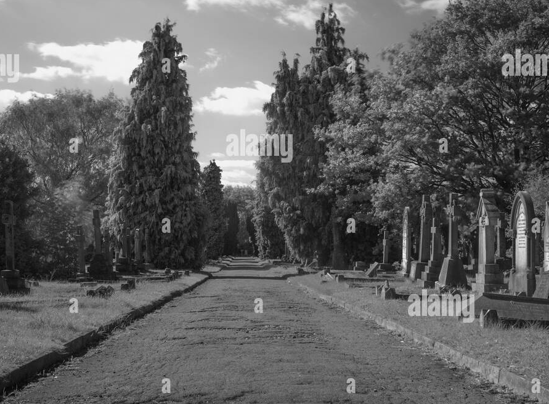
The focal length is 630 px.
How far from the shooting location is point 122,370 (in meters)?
8.09

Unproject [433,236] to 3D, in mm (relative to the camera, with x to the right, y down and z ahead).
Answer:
(5719, 1222, 23046)

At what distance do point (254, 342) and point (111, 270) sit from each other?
16.8 metres

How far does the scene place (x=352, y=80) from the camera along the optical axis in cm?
3906

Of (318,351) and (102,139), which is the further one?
(102,139)

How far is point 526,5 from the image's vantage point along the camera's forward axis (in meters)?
26.4

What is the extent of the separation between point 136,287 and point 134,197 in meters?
19.1

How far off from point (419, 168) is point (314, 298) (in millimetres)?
10011

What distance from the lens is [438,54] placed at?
2933 cm

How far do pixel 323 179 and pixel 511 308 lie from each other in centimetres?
3078

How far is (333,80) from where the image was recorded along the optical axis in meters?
43.3

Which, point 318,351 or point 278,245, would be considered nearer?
point 318,351

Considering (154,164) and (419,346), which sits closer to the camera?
(419,346)

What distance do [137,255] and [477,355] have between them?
2906 cm

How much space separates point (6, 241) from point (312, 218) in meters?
25.0

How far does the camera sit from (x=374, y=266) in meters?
30.5

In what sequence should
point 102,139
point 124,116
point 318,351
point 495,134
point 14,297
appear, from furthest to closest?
point 102,139
point 124,116
point 495,134
point 14,297
point 318,351

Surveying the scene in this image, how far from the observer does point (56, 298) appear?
53.3 ft

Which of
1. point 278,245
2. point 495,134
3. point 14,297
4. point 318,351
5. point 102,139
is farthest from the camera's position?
point 278,245

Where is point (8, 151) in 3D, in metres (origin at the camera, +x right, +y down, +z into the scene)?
(-12.21, -2.34, 28.80)

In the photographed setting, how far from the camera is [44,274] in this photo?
28.8m

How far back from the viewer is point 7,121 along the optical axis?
163 feet

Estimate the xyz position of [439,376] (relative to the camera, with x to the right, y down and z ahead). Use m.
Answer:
(2.02, 2.14, 7.93)
